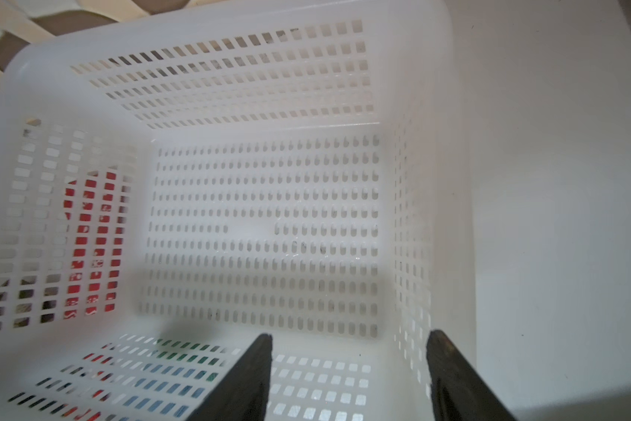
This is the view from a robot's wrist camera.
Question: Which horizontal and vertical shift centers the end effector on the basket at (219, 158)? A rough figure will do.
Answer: Left: 5 inches, up: 1 inch

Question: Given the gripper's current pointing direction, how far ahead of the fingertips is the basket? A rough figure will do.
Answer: Roughly 7 inches

